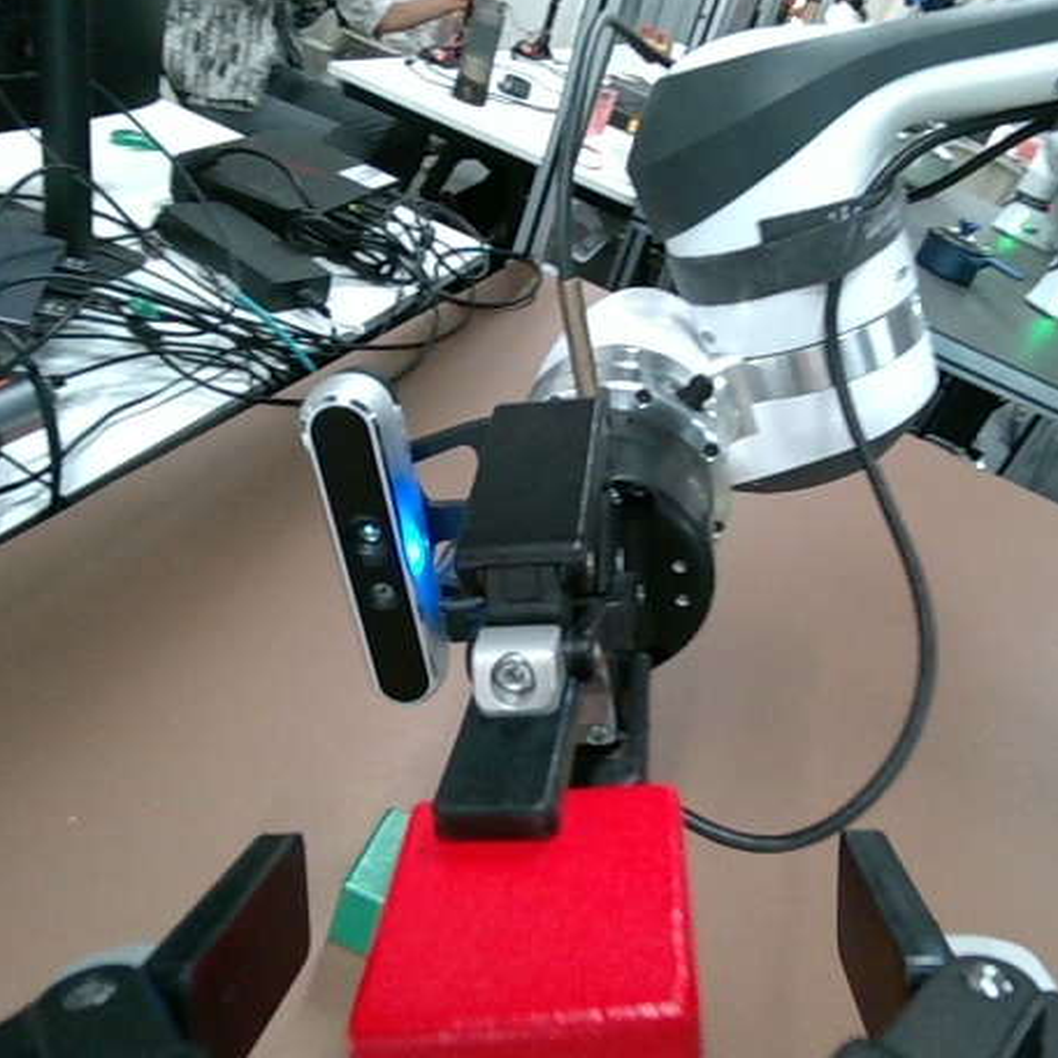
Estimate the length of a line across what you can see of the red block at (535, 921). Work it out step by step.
Real size ~ 5.5 cm
Endpoints: (381, 921), (690, 921)
Size in the image = 690 - 381 = 309 px
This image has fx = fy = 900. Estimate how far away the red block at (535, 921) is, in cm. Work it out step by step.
Depth = focal length * real size / size in the image = 900 * 5.5 / 309 = 16.0 cm
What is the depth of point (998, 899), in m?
0.642
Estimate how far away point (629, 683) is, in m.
0.330
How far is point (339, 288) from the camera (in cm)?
110.5
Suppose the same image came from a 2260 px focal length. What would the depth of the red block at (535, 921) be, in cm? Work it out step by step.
Depth = focal length * real size / size in the image = 2260 * 5.5 / 309 = 40.2 cm
